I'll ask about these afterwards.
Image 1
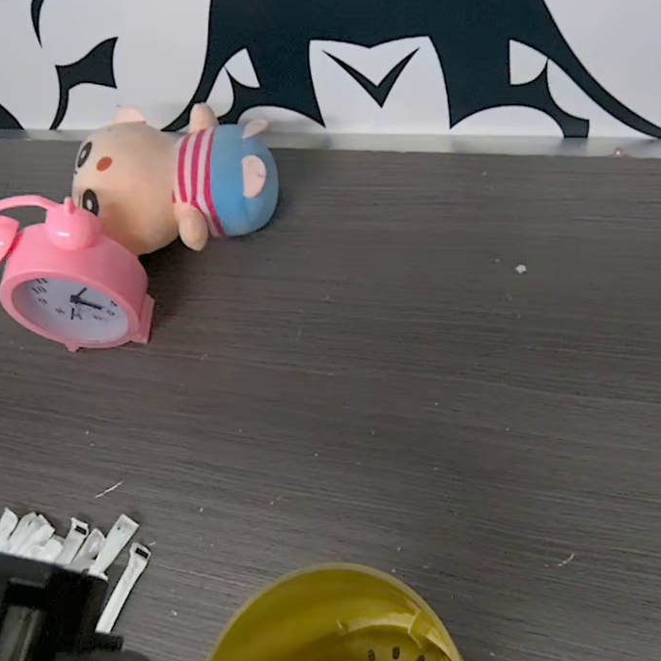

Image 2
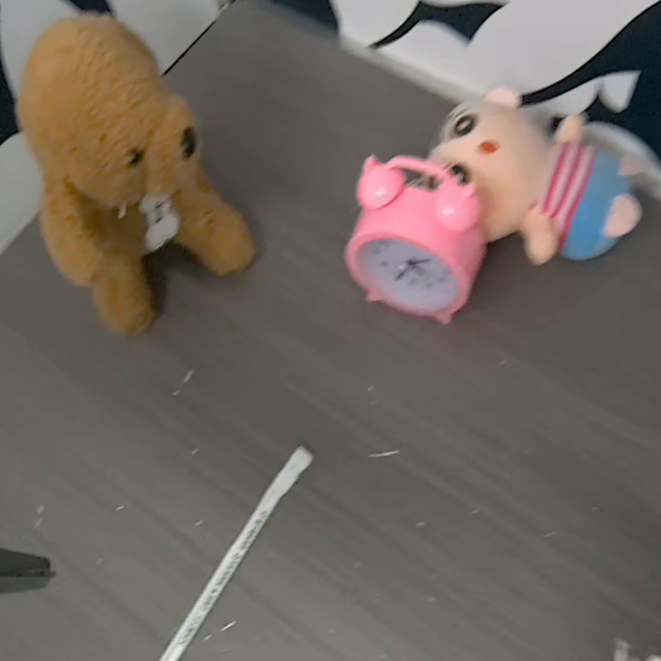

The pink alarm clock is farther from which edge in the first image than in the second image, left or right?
Right.
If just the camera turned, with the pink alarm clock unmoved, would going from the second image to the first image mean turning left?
No.
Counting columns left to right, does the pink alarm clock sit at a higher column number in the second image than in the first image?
Yes.
